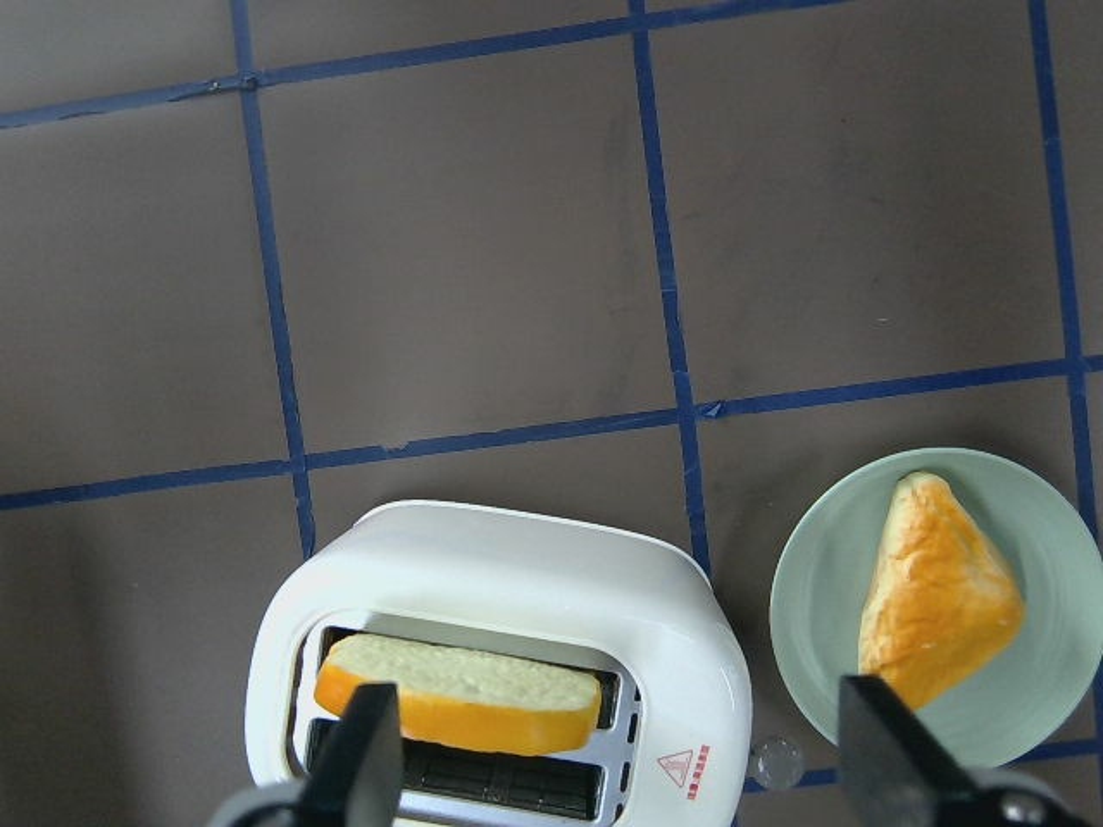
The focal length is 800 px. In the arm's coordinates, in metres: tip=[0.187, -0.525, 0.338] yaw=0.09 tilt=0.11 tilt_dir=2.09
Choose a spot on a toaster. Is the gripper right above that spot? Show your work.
Toaster: at (614, 603)
Going straight down, the gripper lands at: (601, 507)
Gap right in the image: about 0.004 m
Gap up in the image: about -0.024 m
Image right, in the arm's axes = (cos(yaw), sin(yaw)) = (cos(0.09), sin(0.09)) = (0.996, 0.090)
Image up, in the arm's axes = (-sin(yaw), cos(yaw)) = (-0.090, 0.996)
Move = gap right * image right + gap up * image up = 0.004 * (0.996, 0.090) + (-0.024) * (-0.090, 0.996) = (0.006, -0.024) m
Goal = tip + move = (0.187, -0.525) + (0.006, -0.024) = (0.193, -0.549) m
Length of the move = sqrt(0.006^2 + (-0.024)^2) = 0.025 m
Lined up (within 0.02 m)? 0.025 >= 0.02, so no
